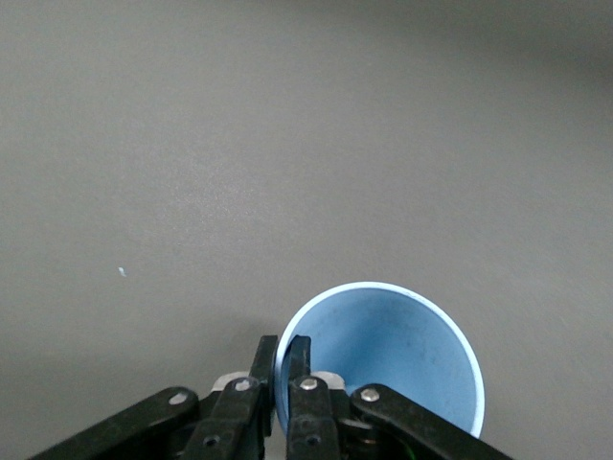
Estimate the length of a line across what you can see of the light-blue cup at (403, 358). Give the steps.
Actual size: about 8.1 cm
Edges: (277, 355), (476, 360)
Size in the image = sqrt((476 - 277)^2 + (360 - 355)^2) = 199 px
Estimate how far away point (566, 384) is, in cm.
26.4
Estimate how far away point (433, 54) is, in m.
0.330
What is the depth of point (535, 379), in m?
0.265
